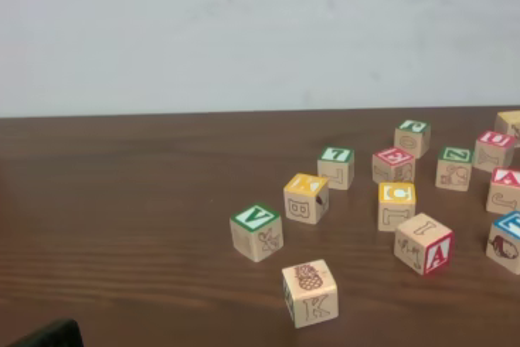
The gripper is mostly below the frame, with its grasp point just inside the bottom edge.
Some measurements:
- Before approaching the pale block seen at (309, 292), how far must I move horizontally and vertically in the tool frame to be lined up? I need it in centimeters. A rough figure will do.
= 1 to the right, then 12 down
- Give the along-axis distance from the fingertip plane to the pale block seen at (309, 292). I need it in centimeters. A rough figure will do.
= 16
